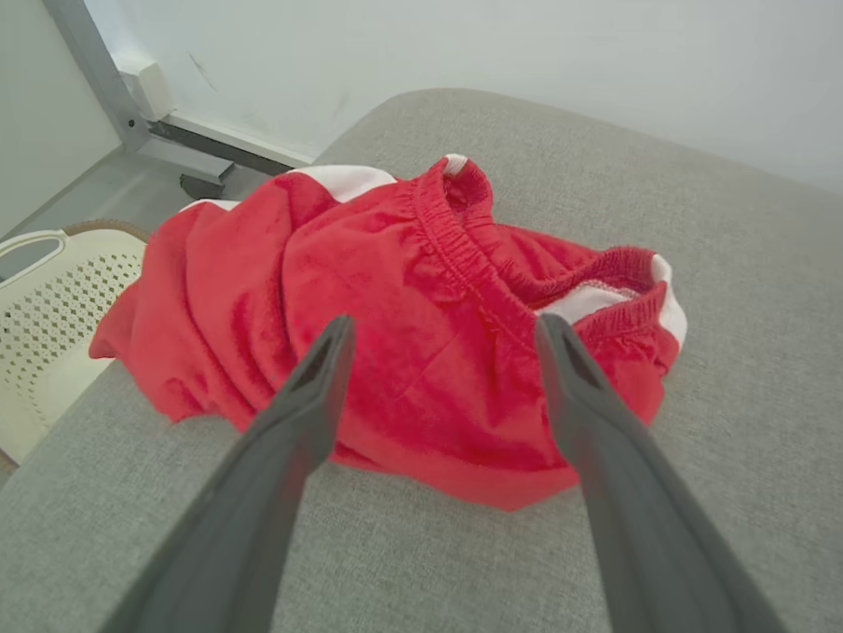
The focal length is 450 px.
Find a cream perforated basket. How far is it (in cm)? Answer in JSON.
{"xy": [30, 325], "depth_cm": 53.2}
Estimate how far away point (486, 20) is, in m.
0.466
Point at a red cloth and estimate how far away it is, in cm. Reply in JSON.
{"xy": [234, 316], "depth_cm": 19.2}
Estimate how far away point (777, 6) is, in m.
0.362
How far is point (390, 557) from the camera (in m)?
0.168
